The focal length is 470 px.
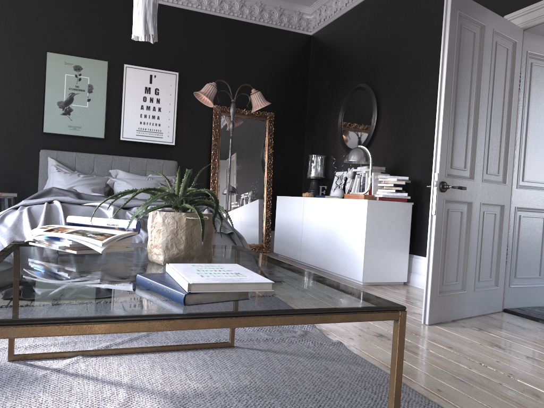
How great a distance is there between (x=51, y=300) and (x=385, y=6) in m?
5.74

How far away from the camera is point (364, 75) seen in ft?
20.1

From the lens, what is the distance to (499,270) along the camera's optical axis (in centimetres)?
390

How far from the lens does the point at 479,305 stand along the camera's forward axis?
374 cm

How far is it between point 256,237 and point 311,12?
3.68 metres

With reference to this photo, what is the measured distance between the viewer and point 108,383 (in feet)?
6.54

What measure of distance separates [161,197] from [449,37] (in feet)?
8.51

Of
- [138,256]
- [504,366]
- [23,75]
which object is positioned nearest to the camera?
[138,256]

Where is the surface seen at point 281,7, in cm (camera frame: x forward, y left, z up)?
(733, -14, 321)

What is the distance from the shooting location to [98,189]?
590cm

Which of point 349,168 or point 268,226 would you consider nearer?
point 349,168

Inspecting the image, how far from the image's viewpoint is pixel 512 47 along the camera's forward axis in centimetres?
384

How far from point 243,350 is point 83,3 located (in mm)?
5753

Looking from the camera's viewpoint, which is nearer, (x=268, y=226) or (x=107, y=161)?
(x=107, y=161)

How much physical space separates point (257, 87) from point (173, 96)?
134cm

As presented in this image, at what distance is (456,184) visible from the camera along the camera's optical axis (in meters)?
3.45

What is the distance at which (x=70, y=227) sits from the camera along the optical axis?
1.85 m

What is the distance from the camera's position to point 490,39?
360cm

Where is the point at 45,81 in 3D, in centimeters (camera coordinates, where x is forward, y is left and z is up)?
(619, 298, 174)

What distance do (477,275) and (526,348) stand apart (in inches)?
34.4

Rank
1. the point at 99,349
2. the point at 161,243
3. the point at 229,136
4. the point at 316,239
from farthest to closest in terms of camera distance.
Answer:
1. the point at 229,136
2. the point at 316,239
3. the point at 99,349
4. the point at 161,243

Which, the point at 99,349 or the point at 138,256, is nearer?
the point at 138,256

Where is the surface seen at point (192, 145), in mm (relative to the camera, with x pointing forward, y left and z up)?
(7004, 1189, 1013)
